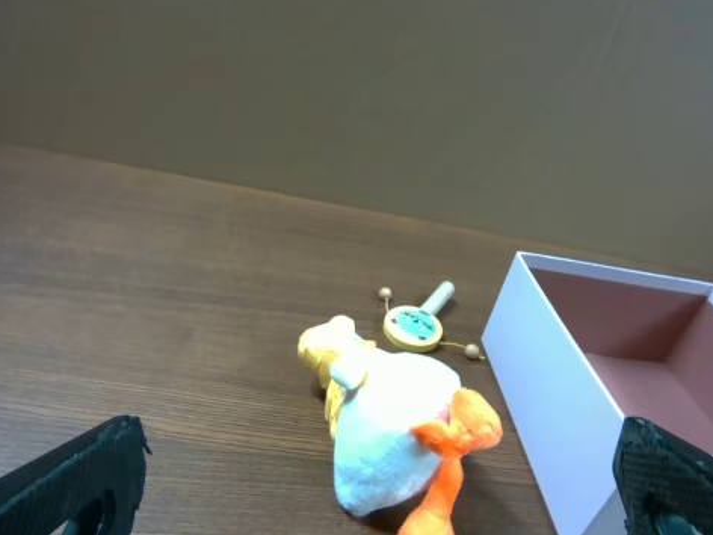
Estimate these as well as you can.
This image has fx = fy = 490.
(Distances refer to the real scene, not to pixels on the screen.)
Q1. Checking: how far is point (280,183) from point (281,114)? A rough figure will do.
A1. 8 cm

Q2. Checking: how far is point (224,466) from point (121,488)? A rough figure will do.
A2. 20 cm

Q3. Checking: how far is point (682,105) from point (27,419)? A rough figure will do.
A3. 68 cm

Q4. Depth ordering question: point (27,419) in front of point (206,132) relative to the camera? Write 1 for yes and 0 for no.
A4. 1

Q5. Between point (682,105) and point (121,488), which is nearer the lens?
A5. Point (121,488)

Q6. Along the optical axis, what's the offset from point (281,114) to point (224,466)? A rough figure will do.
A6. -29 cm

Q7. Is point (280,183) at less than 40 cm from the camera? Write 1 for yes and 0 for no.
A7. 0

